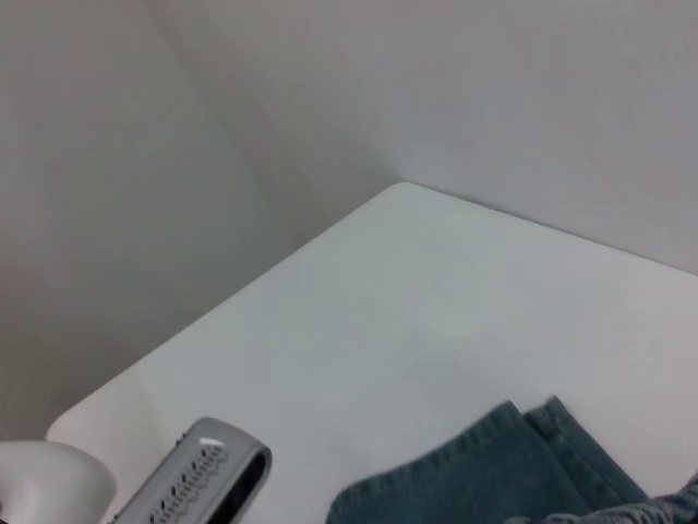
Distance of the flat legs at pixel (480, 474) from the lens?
Around 48.2 cm

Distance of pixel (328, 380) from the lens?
Around 65.6 cm

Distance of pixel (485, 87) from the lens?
Around 60.1 cm

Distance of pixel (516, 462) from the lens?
Around 47.6 cm

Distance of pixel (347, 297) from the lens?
Around 76.4 cm

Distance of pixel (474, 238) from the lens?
Around 74.4 cm

